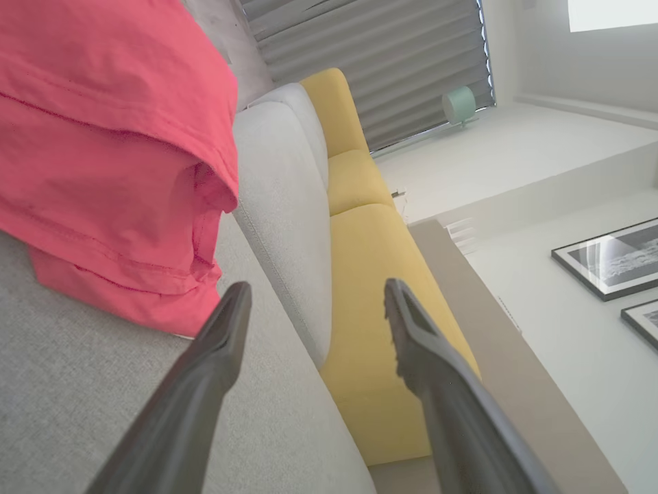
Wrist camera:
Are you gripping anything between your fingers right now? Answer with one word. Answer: No
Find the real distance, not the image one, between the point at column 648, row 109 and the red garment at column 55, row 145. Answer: About 313.2 cm
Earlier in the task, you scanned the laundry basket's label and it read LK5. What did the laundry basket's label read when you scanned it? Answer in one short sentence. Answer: The laundry basket's label read LK5.
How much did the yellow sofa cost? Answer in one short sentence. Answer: I can't tell the sofa's price from the photo.
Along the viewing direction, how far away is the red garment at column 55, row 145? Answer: About 14.9 cm
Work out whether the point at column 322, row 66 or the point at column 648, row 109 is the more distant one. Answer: The point at column 322, row 66
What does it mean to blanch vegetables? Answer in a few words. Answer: Boil briefly, then cool in ice water
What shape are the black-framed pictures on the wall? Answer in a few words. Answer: Rectangular
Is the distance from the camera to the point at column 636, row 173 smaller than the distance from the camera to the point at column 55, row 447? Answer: No
